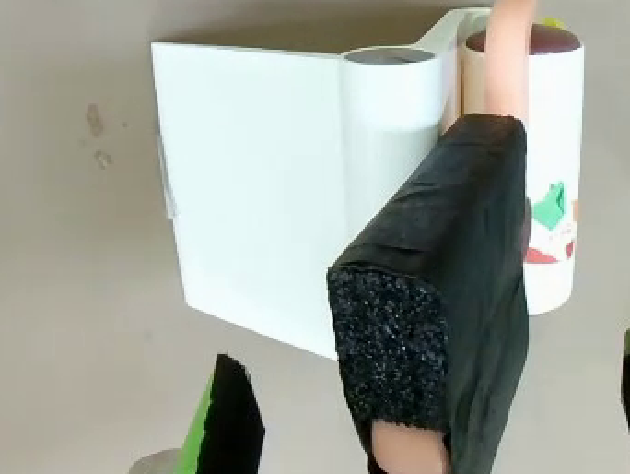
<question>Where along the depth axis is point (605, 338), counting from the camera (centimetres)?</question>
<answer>34.6</answer>
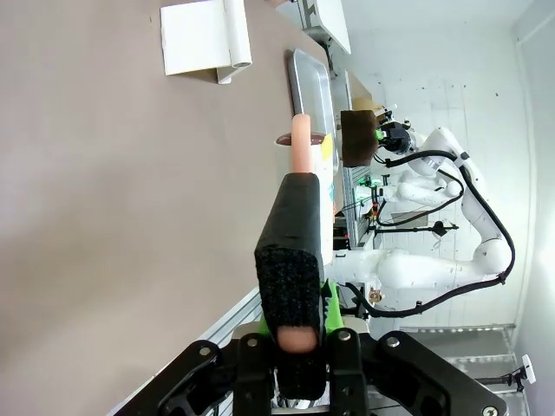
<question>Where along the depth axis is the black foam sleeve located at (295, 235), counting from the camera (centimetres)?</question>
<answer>10.1</answer>
